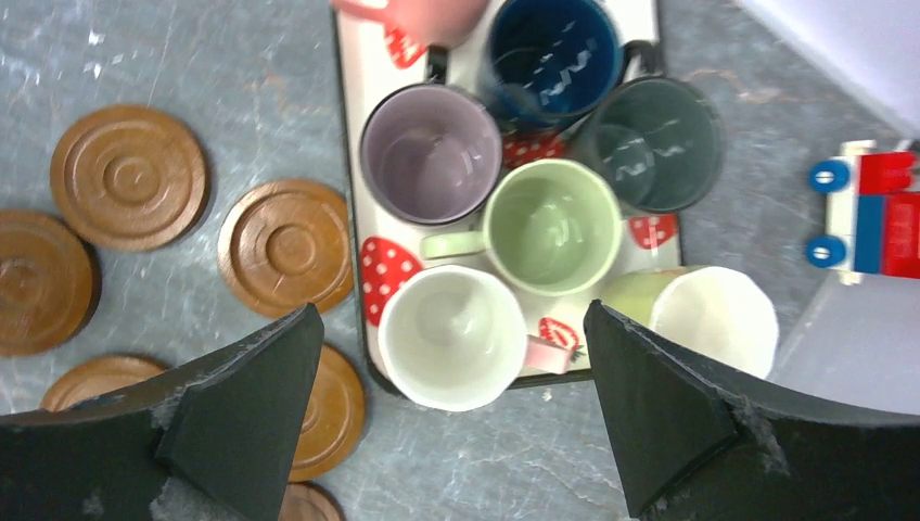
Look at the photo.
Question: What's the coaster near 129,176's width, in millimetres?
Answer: 110 mm

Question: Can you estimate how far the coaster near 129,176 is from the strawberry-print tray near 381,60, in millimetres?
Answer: 211 mm

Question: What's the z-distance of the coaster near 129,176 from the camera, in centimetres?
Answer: 35.2 cm

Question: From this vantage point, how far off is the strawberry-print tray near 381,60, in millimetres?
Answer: 373 mm

